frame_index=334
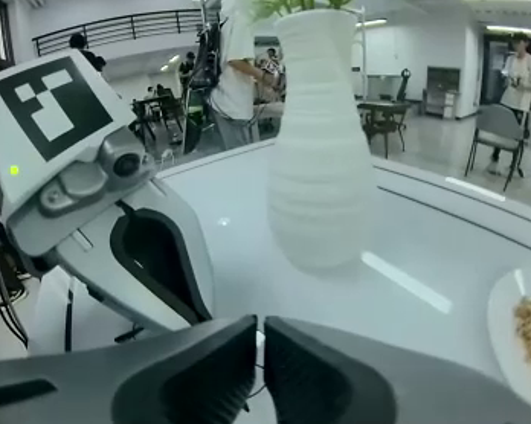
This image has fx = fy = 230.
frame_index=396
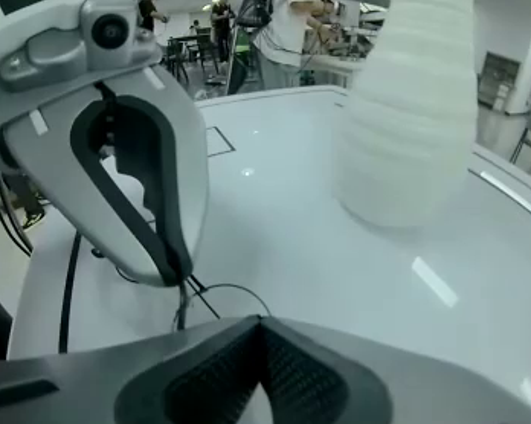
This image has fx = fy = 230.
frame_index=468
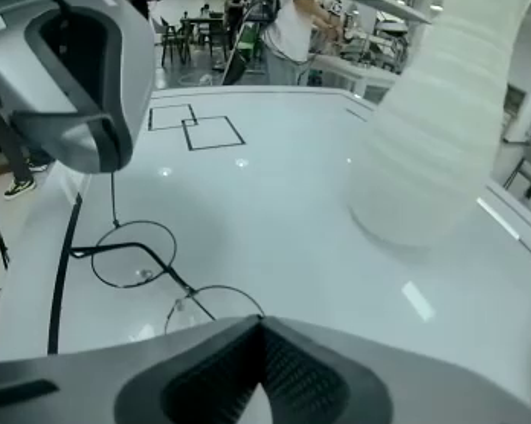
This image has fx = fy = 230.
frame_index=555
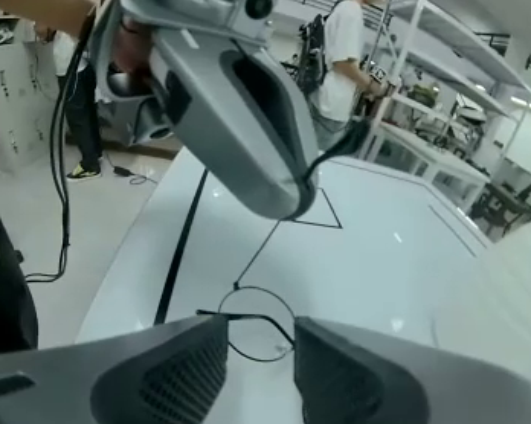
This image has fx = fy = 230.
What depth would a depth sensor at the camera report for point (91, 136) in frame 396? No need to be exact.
~89 mm
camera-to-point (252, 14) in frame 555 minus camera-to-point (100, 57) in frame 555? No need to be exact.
~22 mm
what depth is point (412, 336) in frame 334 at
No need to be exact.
~139 mm
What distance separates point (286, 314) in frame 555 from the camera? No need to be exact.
~163 mm
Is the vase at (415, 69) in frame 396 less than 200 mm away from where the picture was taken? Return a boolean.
true
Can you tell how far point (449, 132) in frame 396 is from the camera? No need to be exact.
~101 mm
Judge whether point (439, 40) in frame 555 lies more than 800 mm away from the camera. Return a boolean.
true
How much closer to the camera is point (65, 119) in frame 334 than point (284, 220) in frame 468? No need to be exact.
86 mm
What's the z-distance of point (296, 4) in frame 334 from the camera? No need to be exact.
~129 mm
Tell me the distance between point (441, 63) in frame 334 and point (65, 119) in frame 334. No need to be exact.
~6070 mm
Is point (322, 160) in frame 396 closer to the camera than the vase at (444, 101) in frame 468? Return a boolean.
false
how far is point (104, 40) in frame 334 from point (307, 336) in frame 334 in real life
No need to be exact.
~6800 mm
